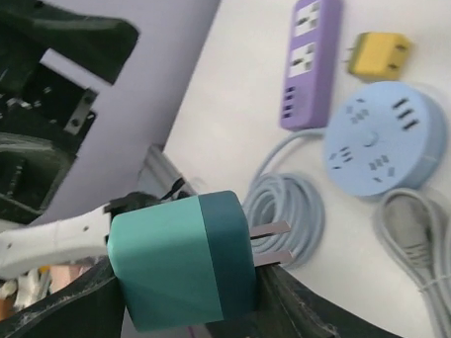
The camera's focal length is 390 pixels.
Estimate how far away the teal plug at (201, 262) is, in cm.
13.0
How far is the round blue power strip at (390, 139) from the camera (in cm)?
35.1
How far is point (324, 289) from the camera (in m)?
0.411
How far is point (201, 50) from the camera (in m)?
0.756
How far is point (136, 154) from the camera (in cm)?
81.9
